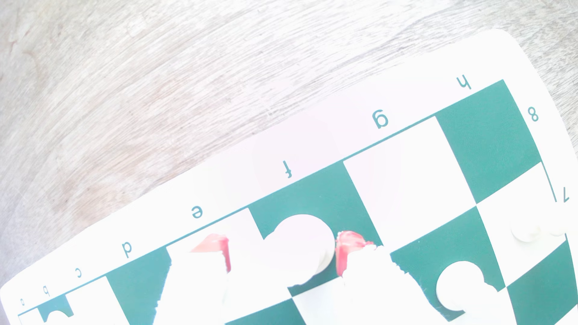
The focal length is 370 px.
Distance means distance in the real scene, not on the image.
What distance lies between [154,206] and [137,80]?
5.7 cm

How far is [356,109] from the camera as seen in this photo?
5.21 inches

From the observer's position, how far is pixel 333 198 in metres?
0.130

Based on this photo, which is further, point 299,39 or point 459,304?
point 299,39

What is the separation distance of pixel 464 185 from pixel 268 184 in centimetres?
7.2

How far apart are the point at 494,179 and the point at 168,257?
0.129 meters

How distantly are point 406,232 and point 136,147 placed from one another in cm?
11.2

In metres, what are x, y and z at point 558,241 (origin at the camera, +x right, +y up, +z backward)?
(0.108, -0.030, -0.117)

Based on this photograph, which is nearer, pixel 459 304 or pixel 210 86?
pixel 459 304

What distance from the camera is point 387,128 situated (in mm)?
130

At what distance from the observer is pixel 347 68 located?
13.5 cm

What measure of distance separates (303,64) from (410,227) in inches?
2.85

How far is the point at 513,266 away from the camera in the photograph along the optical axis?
119 millimetres

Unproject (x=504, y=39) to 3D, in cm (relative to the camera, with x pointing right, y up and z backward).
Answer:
(8.7, 5.7, -12.9)

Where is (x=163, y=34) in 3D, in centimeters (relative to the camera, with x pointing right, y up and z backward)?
(-6.3, 6.1, -14.7)

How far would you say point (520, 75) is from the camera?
4.98 inches

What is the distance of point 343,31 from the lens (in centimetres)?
13.7

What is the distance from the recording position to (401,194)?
12.7cm

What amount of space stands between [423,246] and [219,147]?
0.274 feet

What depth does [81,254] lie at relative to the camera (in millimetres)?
140
